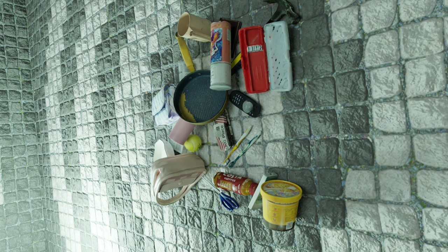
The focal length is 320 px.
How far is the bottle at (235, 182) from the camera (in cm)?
108.0
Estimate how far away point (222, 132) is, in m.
1.10
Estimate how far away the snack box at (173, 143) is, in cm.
129.2
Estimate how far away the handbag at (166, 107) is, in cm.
126.4
